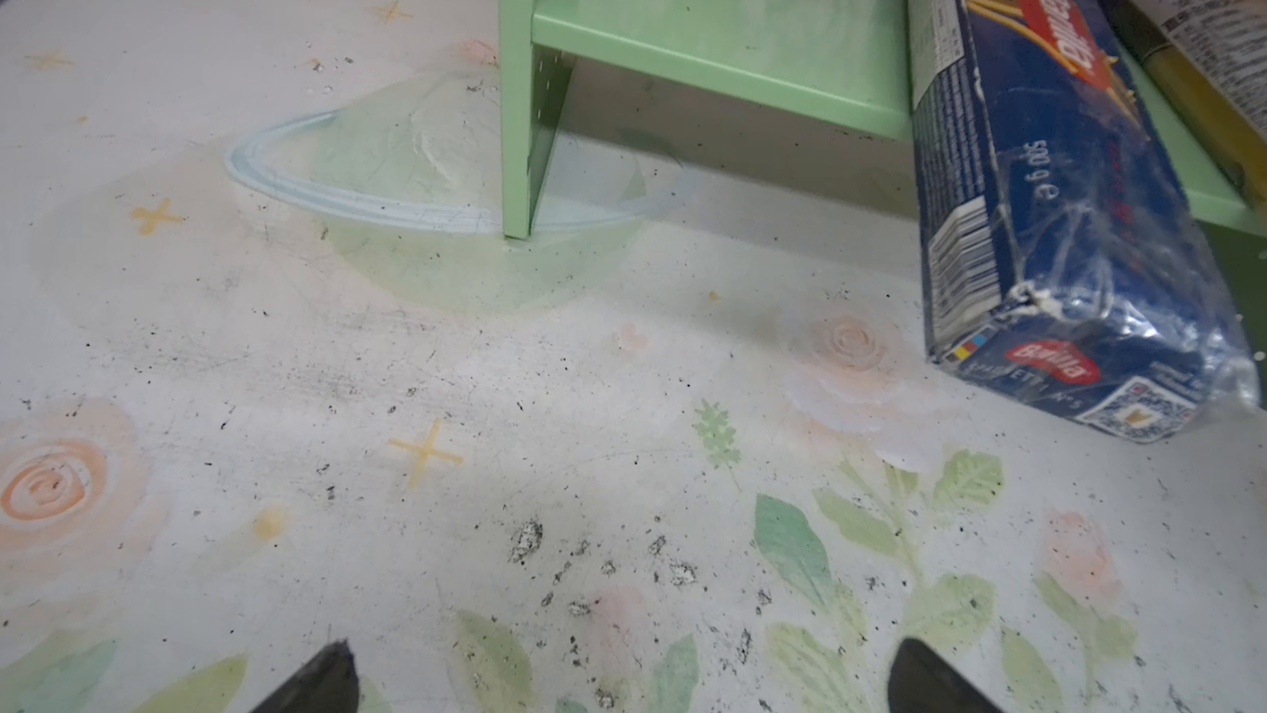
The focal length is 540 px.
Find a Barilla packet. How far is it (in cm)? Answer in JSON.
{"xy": [1075, 293], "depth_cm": 13.3}
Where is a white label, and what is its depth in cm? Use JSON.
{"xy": [937, 50], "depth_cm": 20.9}
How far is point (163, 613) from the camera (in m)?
0.195
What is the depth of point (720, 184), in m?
0.359
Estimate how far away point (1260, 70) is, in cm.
24.0
